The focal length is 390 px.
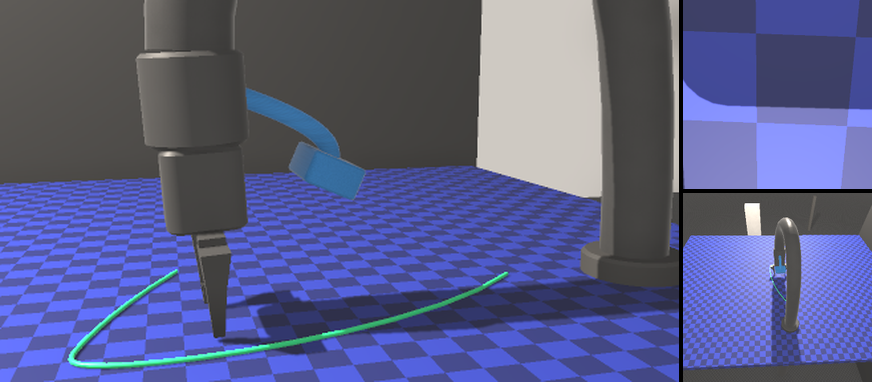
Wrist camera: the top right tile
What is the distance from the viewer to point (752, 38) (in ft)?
0.33

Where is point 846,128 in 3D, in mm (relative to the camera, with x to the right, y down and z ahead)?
(19, 10, 108)

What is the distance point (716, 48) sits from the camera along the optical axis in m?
0.10

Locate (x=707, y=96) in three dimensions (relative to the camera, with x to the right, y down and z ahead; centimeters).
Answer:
(-1.9, 0.1, 10.7)

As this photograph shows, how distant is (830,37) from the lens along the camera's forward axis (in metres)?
0.10

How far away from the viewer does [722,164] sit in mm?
115

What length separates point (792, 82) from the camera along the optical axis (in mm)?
104

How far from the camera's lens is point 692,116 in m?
0.11

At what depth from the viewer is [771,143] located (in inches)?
4.38

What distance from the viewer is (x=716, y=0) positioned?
9.7cm

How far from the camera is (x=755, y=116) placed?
10.8 centimetres
